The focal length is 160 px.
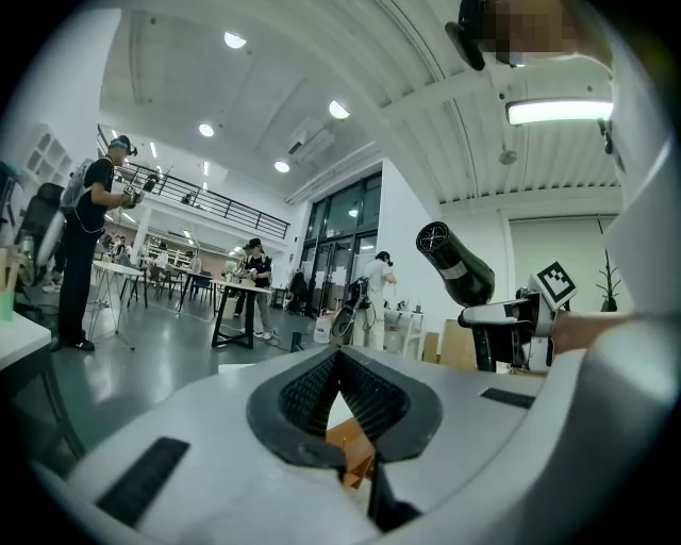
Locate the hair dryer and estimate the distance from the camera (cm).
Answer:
(454, 264), 18.1 cm

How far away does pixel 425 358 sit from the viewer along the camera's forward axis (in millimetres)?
2098

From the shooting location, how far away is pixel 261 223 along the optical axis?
6334 mm

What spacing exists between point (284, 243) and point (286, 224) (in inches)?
38.67

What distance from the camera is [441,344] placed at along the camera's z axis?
2.04 m

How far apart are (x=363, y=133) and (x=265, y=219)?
501.5 cm

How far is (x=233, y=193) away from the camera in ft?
18.27

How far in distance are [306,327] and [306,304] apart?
159.2 centimetres

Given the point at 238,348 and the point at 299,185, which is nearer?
the point at 238,348

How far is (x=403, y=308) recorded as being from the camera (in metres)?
2.19

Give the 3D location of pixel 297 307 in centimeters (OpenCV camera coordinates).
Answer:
(-132.7, 138.9, 531.5)

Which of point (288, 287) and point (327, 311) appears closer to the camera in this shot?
point (327, 311)

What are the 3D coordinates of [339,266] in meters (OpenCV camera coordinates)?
(0.117, -0.007, 4.614)

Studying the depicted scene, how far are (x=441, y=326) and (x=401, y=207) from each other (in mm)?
2463

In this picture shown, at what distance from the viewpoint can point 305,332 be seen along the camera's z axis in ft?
10.20

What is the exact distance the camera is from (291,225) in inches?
276.67

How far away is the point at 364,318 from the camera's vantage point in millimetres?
2118
